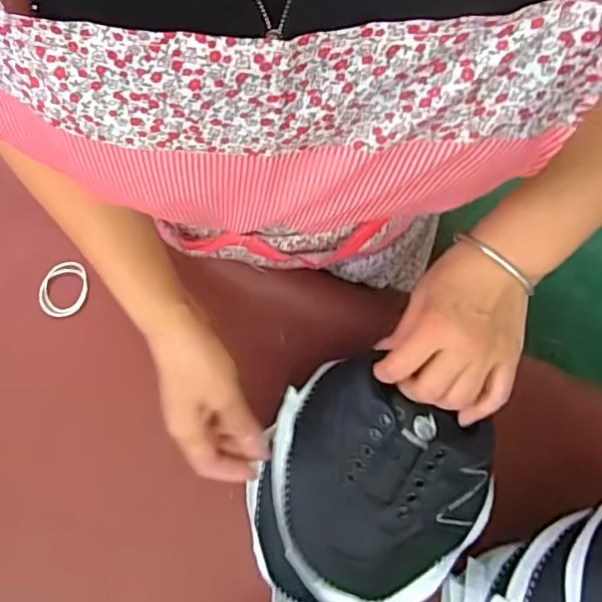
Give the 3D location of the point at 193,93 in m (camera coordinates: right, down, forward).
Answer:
(-0.044, -0.086, 0.228)

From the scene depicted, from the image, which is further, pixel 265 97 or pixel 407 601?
pixel 407 601

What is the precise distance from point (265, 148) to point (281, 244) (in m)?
0.23

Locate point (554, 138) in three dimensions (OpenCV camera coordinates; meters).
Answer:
(0.115, -0.077, 0.286)

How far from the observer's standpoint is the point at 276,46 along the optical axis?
0.684 feet

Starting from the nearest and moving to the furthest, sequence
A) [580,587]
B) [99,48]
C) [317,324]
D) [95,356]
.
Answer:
[99,48] → [580,587] → [95,356] → [317,324]

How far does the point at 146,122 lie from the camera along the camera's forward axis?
24.7 cm

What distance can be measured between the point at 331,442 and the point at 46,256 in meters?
0.34

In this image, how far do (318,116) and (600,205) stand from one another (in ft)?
0.93

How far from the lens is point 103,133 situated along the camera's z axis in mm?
251

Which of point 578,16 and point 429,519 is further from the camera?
point 429,519

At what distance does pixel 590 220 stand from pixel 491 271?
2.91 inches

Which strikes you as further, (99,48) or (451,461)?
(451,461)

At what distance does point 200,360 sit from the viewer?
0.45m

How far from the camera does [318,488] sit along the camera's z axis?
522 mm

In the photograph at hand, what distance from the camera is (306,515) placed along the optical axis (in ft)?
1.73

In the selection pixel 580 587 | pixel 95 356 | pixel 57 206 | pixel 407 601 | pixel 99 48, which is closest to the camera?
pixel 99 48

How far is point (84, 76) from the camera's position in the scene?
22.4 cm

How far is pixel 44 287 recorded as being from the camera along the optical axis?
0.58 m

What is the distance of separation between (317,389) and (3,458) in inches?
11.76

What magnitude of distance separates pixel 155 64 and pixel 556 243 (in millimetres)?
340

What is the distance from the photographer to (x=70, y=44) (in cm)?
21.0

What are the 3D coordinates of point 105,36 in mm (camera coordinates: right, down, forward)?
(-75, -102, 205)
